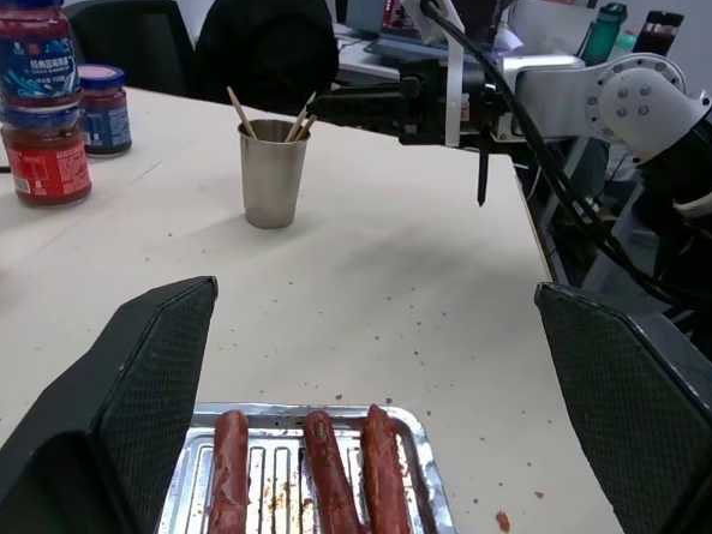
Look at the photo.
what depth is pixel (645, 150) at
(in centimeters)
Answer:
32.7
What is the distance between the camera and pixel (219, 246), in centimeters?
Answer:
40.8
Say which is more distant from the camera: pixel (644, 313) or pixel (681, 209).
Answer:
pixel (681, 209)
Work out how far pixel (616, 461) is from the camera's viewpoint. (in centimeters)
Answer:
7.5
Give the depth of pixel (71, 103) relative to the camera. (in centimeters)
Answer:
38.1
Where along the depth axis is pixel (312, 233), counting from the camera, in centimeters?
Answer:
45.0
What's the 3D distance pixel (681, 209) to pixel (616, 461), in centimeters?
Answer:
33.4
